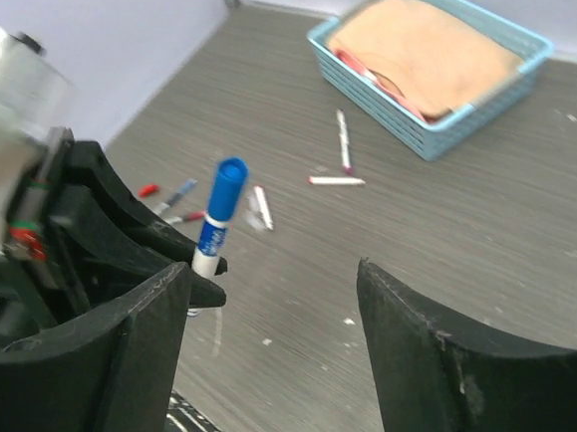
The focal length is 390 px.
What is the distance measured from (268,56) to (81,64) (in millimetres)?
356

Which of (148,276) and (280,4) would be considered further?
(280,4)

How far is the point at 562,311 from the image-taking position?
1.427 feet

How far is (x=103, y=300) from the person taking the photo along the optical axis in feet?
0.685

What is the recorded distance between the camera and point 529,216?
1.628ft

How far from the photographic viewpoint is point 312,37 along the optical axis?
642mm

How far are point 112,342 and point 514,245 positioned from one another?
1.674 feet

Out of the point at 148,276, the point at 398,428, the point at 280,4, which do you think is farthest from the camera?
the point at 280,4

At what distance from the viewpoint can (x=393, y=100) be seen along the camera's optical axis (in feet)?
1.770

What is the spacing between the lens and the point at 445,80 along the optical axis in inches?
21.71

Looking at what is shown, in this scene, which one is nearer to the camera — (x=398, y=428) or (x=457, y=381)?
(x=457, y=381)

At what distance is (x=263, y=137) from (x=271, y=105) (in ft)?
0.248

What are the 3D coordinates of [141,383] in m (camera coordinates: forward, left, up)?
(0.095, 0.037, -0.042)

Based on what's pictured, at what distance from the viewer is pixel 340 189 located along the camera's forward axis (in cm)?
58.2

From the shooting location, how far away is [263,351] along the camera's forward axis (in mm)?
489

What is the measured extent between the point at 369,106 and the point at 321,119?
0.276 ft

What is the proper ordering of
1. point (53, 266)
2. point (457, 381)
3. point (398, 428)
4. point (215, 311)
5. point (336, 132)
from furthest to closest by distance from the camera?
point (336, 132), point (215, 311), point (53, 266), point (398, 428), point (457, 381)

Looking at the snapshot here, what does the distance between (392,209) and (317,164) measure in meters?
0.139

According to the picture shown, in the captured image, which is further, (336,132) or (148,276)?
(336,132)

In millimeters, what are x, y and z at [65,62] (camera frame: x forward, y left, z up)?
(697, 407, 281)

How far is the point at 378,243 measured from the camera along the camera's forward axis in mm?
526

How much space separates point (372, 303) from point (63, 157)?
6.16 inches

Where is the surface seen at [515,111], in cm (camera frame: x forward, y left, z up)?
(57.7, -33.0, 15.1)
